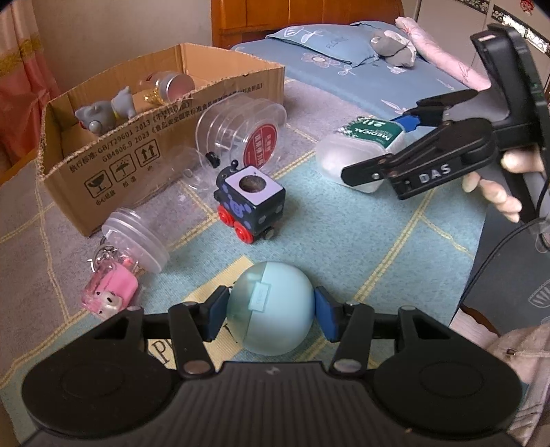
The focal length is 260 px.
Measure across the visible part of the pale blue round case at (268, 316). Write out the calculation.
Real size ≈ 5.5 cm
Edge pixels: (259, 355), (282, 262)
Apparent size = √((282 - 259)² + (355 - 262)²) = 96 px
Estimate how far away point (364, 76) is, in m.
0.698
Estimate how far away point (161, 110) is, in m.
0.166
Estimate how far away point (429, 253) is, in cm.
19.3
